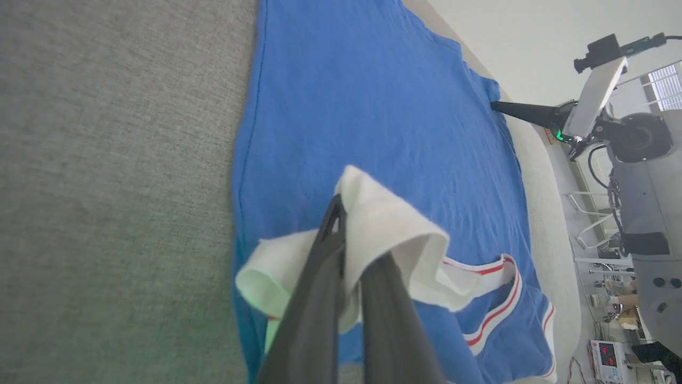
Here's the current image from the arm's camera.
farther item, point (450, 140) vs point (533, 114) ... point (533, 114)
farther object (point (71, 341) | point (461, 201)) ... point (461, 201)
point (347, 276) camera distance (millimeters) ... 71
